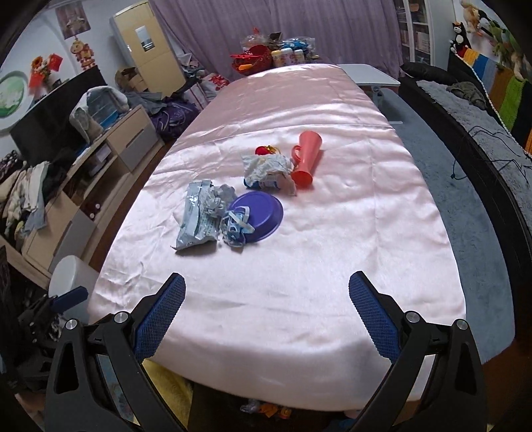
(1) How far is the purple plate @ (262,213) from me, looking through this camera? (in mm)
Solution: 241 millimeters.
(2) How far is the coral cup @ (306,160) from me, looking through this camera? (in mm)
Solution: 265 millimeters.
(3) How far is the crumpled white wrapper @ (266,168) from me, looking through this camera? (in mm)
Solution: 256 millimeters.
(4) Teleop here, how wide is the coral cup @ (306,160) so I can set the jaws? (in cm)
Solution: 3.6 centimeters.
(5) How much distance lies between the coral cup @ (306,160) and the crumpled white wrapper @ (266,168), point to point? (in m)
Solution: 0.057 meters.
